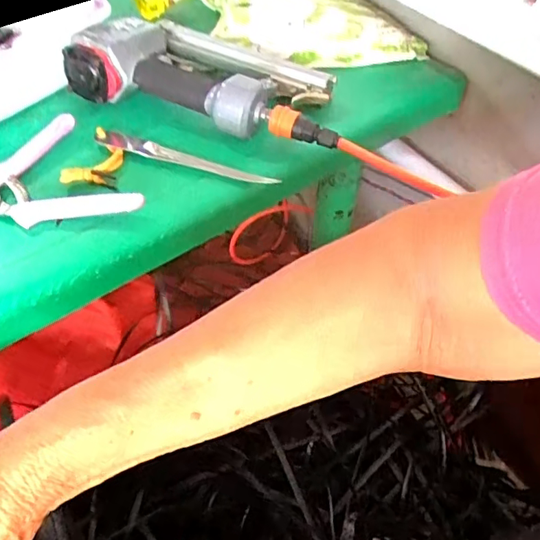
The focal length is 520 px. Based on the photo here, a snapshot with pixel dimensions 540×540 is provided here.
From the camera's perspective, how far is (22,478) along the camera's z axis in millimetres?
208

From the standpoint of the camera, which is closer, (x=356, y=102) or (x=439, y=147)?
(x=356, y=102)

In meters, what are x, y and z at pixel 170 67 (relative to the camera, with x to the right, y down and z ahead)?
(-0.095, -0.195, 0.496)

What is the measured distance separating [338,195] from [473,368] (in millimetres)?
474

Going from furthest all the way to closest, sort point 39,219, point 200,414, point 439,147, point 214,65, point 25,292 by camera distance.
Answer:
1. point 439,147
2. point 214,65
3. point 39,219
4. point 25,292
5. point 200,414

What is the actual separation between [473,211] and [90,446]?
0.20 meters

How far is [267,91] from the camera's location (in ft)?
1.65

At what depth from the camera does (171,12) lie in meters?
0.67

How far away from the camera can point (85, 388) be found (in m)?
0.23

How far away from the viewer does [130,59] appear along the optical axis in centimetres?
49.5

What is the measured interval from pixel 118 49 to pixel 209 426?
1.288 feet

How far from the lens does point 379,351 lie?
26.1 centimetres

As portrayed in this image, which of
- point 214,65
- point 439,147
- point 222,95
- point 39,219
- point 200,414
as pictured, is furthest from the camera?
point 439,147

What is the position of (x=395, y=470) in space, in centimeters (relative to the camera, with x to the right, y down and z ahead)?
(17.0, 27.2, 70.1)

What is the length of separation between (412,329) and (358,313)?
0.03 metres

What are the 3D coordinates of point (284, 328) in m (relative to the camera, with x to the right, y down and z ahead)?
(0.007, 0.028, 0.249)

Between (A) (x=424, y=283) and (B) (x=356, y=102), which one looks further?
(B) (x=356, y=102)

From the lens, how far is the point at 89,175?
0.43m

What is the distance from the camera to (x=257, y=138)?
48.8cm

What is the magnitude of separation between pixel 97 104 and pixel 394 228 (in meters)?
0.37

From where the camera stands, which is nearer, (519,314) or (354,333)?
(519,314)

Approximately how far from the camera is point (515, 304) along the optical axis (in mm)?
204
